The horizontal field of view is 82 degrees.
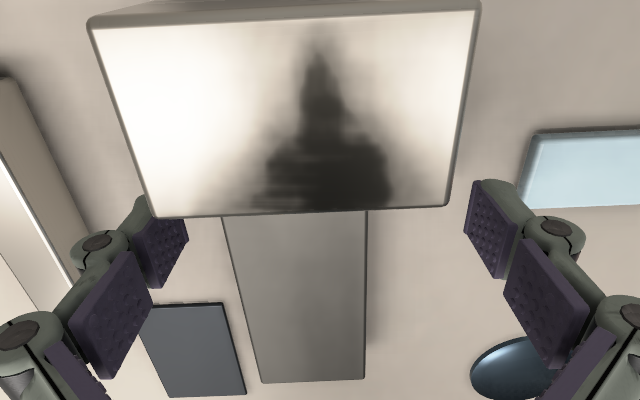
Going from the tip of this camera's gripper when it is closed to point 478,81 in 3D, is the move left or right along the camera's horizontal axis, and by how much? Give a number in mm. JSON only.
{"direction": "right", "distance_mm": 59}

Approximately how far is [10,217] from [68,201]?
0.023 m

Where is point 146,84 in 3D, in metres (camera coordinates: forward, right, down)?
(0.064, -0.030, -0.020)

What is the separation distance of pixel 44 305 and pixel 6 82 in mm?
99

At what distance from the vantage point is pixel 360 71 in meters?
0.063

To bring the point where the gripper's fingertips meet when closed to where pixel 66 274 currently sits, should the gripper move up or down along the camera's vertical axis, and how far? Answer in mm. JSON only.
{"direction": "down", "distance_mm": 29}

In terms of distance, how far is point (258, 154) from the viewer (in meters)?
0.071

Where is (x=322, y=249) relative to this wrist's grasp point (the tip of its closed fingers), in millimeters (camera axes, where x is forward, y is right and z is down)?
(18, 0, 17)

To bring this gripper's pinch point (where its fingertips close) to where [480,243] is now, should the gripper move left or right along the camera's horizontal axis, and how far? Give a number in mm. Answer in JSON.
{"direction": "right", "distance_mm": 53}

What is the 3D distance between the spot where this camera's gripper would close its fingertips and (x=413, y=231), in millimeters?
62

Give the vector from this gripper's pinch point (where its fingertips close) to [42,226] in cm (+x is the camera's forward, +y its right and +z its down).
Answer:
(0.9, -11.3, 0.7)

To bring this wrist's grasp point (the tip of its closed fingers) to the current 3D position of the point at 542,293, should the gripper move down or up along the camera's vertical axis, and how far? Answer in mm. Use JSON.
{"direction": "down", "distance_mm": 20}

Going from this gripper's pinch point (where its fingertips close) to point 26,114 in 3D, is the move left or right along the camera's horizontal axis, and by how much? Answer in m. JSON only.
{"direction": "left", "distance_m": 0.115}

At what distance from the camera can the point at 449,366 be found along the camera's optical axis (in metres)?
0.242

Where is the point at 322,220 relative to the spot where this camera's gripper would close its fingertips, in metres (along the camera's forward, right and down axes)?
(0.010, -0.001, 0.005)

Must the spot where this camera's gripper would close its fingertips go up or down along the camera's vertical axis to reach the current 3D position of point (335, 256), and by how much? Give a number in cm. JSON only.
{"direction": "down", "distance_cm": 2.1}

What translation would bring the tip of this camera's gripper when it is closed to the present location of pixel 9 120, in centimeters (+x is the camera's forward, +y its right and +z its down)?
(-0.5, -11.5, -3.3)

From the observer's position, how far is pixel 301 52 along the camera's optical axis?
0.061m

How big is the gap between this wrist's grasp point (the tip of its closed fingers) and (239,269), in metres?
0.052

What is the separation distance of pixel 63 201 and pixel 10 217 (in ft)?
0.065
